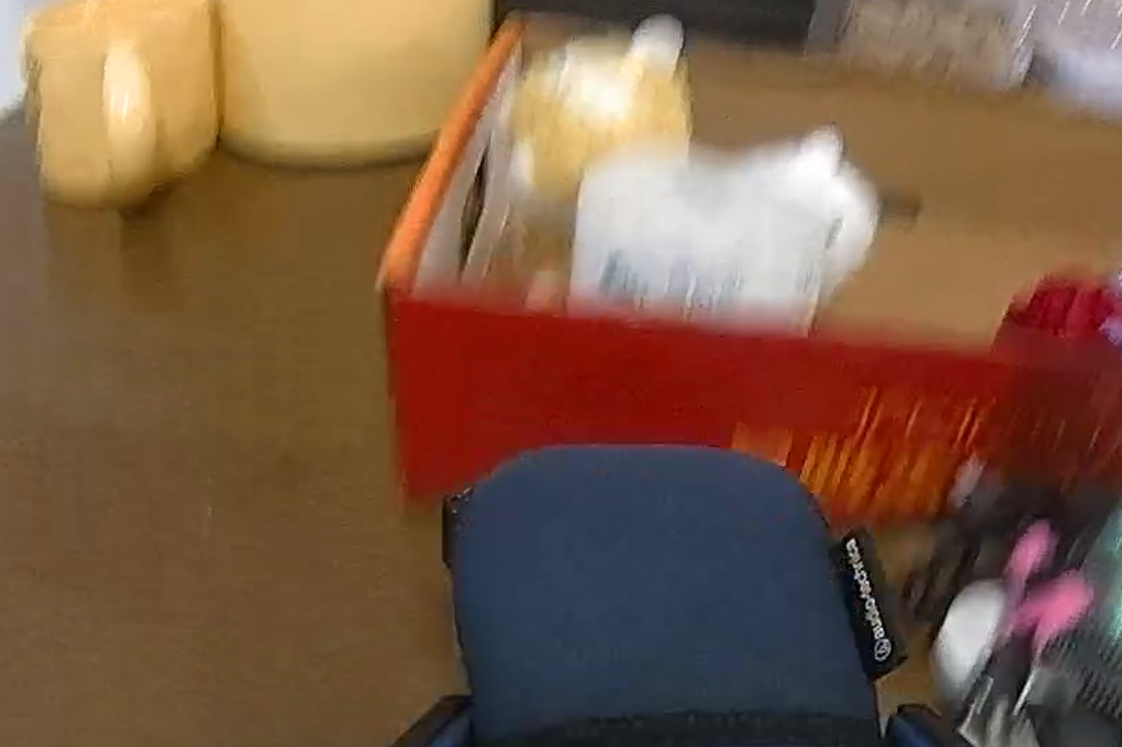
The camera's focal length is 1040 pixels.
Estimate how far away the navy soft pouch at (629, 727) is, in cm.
14.5
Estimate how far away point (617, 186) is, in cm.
26.4
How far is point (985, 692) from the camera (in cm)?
23.4
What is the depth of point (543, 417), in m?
0.262
